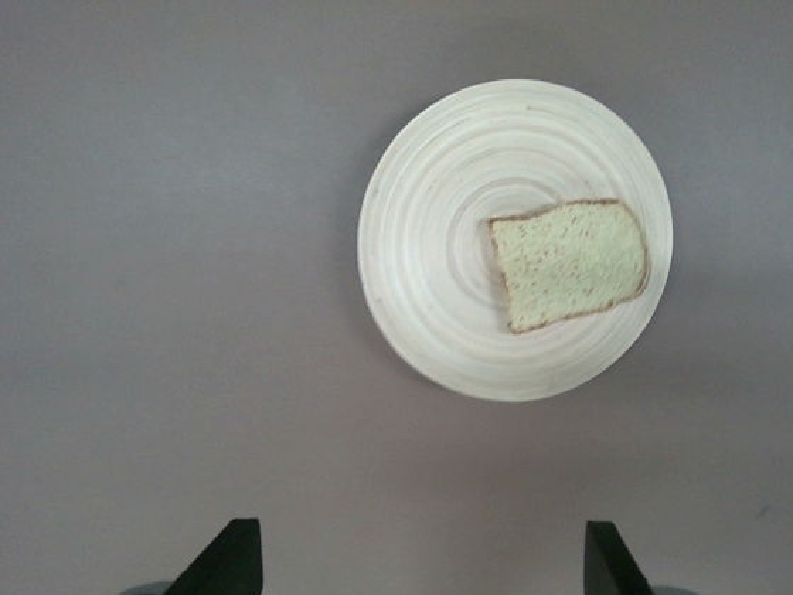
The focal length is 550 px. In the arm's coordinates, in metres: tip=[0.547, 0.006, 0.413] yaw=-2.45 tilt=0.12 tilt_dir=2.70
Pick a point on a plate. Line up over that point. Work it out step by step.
Plate: pixel (426, 254)
Where the gripper would land: (427, 333)
Offset right in the image ≈ 0.002 m
Offset up in the image ≈ 0.079 m
Image right, in the arm's axes = (cos(yaw), sin(yaw)) = (cos(-2.45), sin(-2.45)) = (-0.770, -0.638)
Image up, in the arm's axes = (-sin(yaw), cos(yaw)) = (0.638, -0.770)
Move = offset right · image right + offset up · image up = 0.002 · (-0.770, -0.638) + 0.079 · (0.638, -0.770) = (0.049, -0.062) m
Goal = tip + move = (0.547, 0.006) + (0.049, -0.062) = (0.596, -0.056) m
Length of the move = √(0.049² + (-0.062)²) = 0.079 m
Lined up before moving (within 0.02 m)? 0.079 ≥ 0.02, so no
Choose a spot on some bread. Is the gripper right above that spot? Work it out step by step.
Bread: pixel (571, 262)
Where the gripper would land: (427, 333)
Offset right in the image ≈ 0.142 m
Offset up in the image ≈ 0.068 m
Image right, in the arm's axes = (cos(yaw), sin(yaw)) = (cos(-2.45), sin(-2.45)) = (-0.770, -0.638)
Image up, in the arm's axes = (-sin(yaw), cos(yaw)) = (0.638, -0.770)
Move = offset right · image right + offset up · image up = 0.142 · (-0.770, -0.638) + 0.068 · (0.638, -0.770) = (-0.066, -0.143) m
Goal = tip + move = (0.547, 0.006) + (-0.066, -0.143) = (0.481, -0.137) m
Length of the move = √((-0.066)² + (-0.143)²) = 0.157 m
Lined up (within 0.02 m)? 0.157 ≥ 0.02, so no
